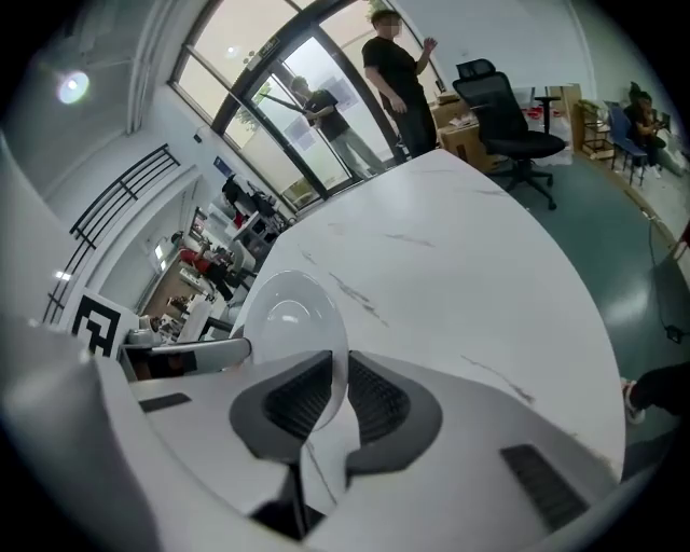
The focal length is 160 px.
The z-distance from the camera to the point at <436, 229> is 0.22 m.
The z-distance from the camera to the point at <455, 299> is 0.15 m.
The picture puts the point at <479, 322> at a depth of 0.13 m.
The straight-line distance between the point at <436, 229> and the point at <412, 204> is 0.10 m.
